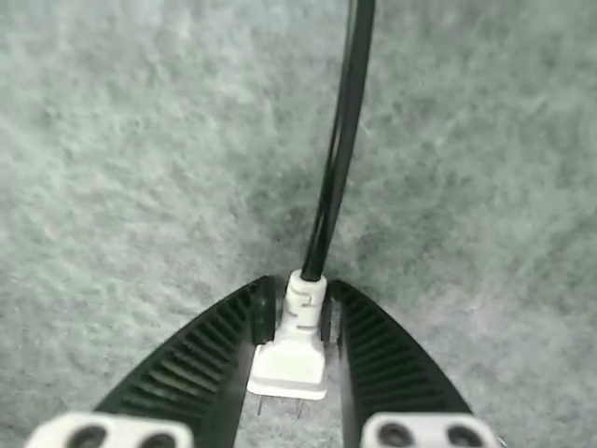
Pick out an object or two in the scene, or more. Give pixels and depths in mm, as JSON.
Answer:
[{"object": "white two-prong plug", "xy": [291, 348], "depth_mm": 122}]

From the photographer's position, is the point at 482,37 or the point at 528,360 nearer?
the point at 482,37

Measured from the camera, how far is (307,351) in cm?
12.2

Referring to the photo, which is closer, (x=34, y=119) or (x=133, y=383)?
(x=133, y=383)

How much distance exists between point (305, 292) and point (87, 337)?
7.6 cm

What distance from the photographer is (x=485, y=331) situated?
129 millimetres

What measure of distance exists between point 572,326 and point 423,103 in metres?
0.08

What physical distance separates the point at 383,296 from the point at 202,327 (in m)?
0.05

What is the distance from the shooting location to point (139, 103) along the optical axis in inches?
4.17

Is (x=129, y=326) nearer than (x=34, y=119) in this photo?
No

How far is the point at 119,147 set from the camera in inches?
4.37

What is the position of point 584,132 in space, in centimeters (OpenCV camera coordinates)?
(7.0, -2.1, 10.3)

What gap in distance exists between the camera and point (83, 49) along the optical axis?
101 millimetres

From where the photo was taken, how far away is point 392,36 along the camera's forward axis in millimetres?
97

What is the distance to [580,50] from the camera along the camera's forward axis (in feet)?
0.31

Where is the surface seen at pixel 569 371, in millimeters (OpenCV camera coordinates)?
(86, 47, 133)

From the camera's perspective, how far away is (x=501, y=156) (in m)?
0.11
